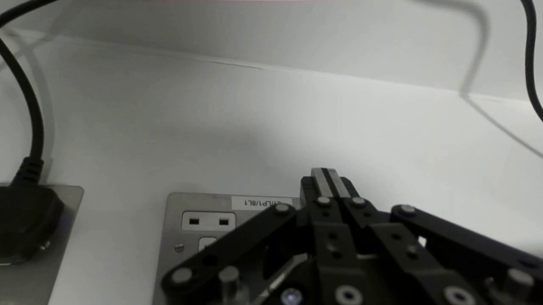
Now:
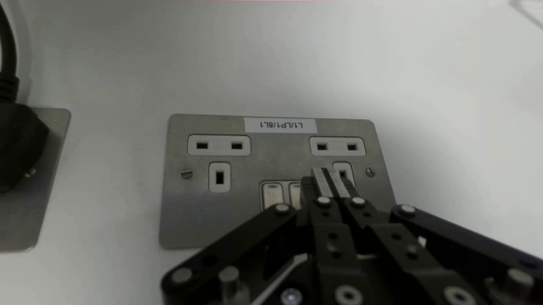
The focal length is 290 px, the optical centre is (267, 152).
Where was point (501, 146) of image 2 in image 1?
hidden
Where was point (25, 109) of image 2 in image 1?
[49, 191]
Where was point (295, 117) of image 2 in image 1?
[275, 196]
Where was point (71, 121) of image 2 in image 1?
[83, 197]
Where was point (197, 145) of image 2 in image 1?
[190, 221]
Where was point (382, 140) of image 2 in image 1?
hidden
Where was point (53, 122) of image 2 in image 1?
[68, 198]
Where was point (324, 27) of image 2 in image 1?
[303, 115]
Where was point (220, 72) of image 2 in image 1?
[213, 154]
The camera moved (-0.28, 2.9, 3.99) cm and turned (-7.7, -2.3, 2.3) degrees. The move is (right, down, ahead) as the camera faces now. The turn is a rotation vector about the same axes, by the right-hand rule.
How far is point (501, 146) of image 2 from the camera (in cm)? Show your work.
In image 1: hidden, so can't triangulate
Depth: about 22.7 cm
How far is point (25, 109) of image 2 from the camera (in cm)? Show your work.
In image 1: (49, 191)
Lens distortion: small
Corrected for the turn = (49, 191) rotated by (7.7, 2.3, -2.3) degrees = (70, 159)
Disparity in y = 159 - 109 = 50 px
Pixels from centre = 159 - 152 = 7 px
Depth = (focal length * move down - pixels from centre * move ahead) / disparity = (290 * 2.9 - 7 * 3.99) / 50 = (841 - 27.93) / 50 = 813.07 / 50 = 16.3 cm
